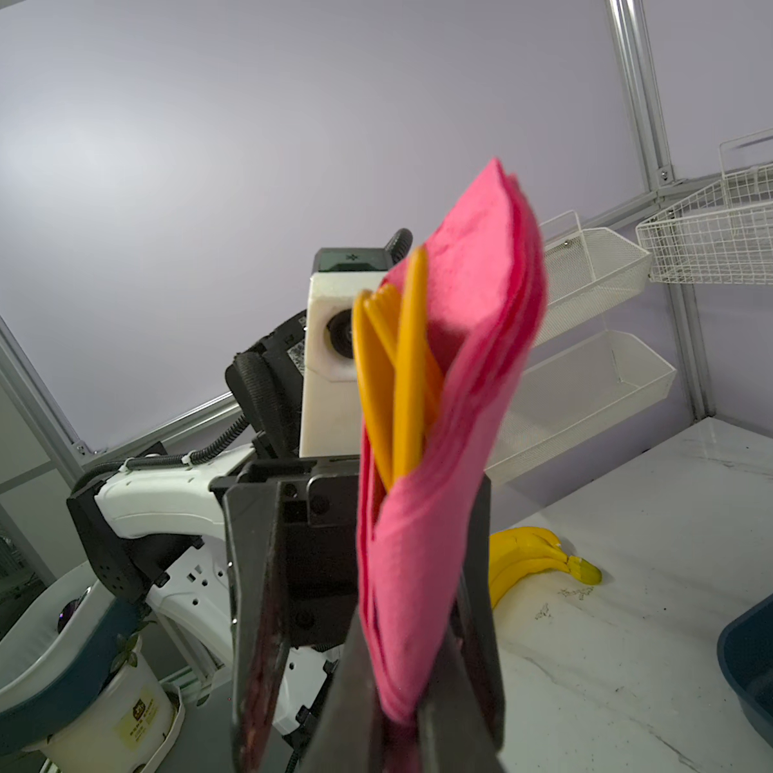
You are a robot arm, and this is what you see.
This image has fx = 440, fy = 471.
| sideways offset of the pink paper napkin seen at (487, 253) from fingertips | right by 15 mm |
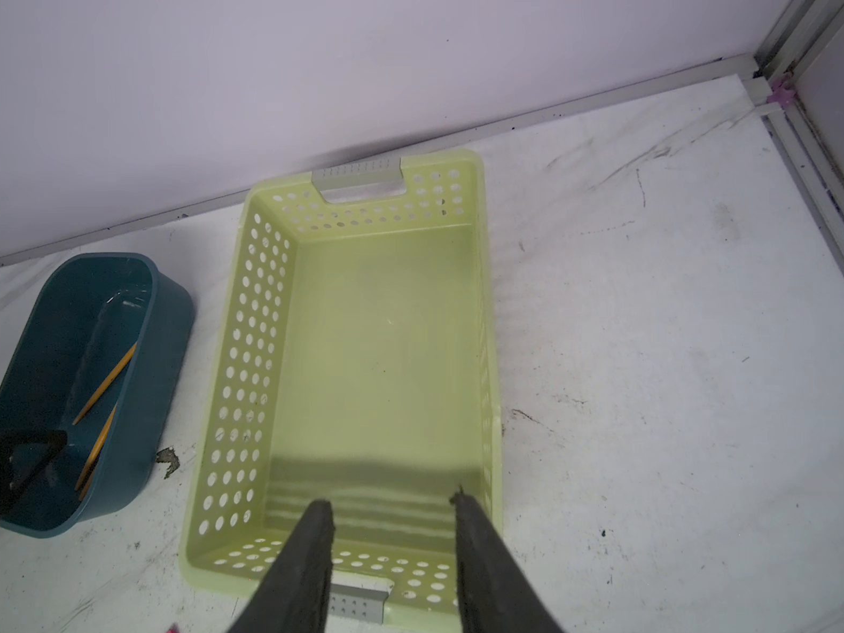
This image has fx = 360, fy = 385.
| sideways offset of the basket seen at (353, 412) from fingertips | left by 28 mm |
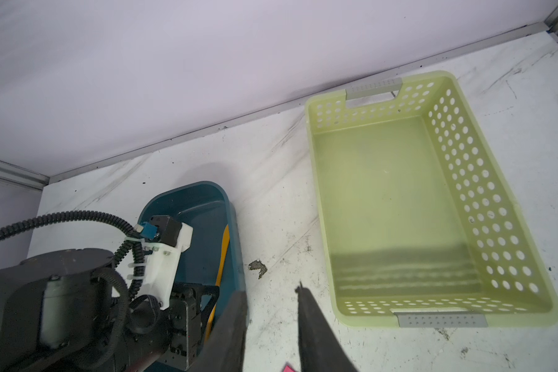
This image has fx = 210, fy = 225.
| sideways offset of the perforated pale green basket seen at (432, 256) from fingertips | right by 235 mm |
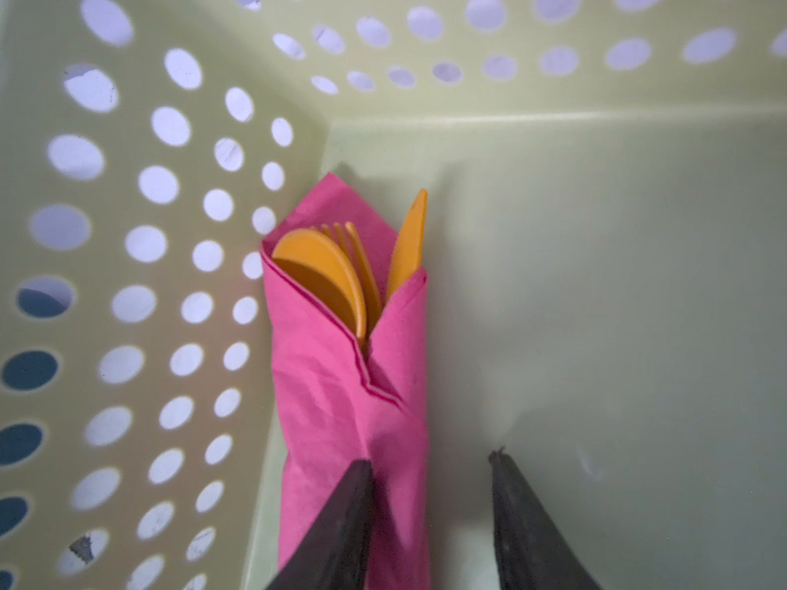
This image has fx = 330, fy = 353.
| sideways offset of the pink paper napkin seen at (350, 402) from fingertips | left by 21 mm |
